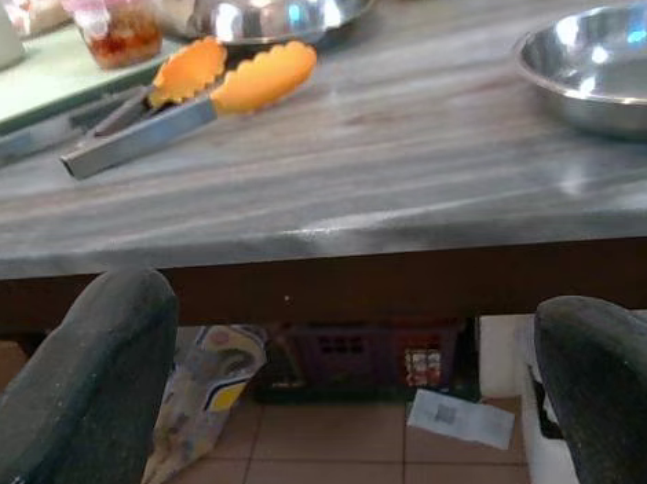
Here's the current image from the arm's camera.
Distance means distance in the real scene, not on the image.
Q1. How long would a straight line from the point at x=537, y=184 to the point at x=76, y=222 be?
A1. Roughly 247 mm

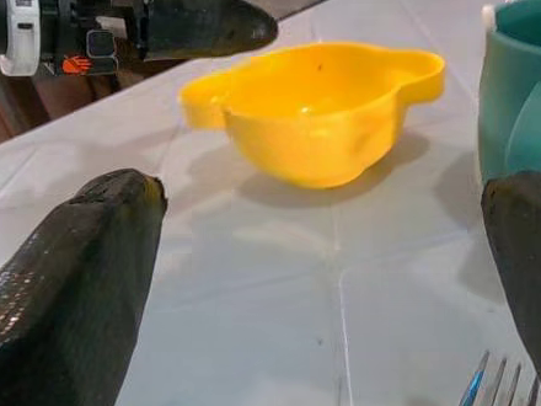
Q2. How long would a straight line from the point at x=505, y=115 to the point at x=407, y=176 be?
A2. Roughly 102 mm

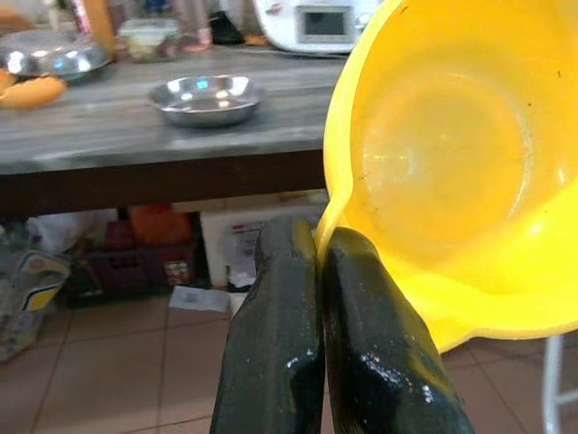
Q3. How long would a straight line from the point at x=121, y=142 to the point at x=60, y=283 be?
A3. Roughly 746 mm

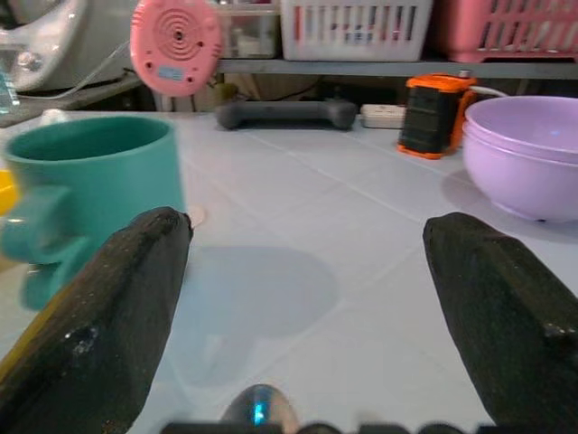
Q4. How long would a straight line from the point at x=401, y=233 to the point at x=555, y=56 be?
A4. Roughly 476 mm

